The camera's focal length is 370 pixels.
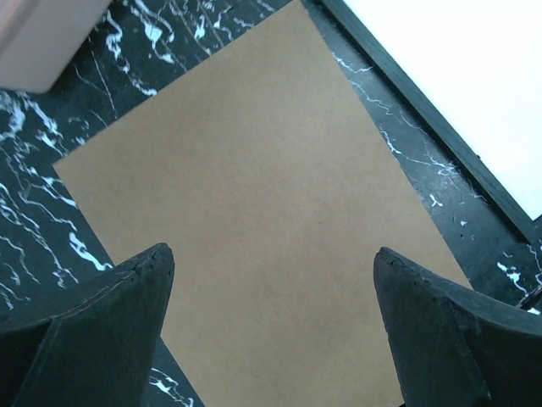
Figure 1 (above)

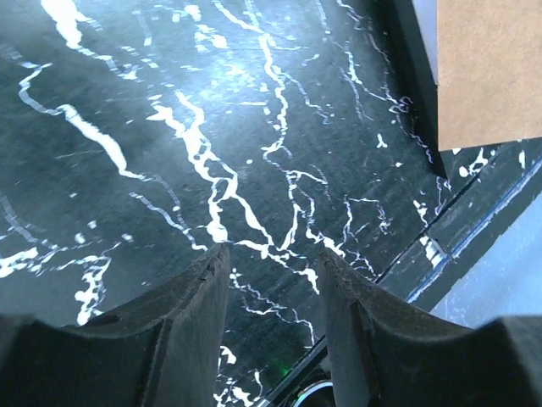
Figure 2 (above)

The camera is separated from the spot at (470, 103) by 253 millimetres.
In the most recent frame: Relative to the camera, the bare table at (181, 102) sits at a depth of 229 millimetres.
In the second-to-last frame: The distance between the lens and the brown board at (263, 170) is 367 millimetres.
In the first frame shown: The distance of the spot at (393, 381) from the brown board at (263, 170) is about 255 millimetres.
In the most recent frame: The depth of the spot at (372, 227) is 354 millimetres.
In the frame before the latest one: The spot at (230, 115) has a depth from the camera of 366 millimetres.
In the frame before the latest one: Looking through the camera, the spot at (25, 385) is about 63 millimetres away.
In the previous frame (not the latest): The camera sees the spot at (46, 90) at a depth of 371 millimetres.
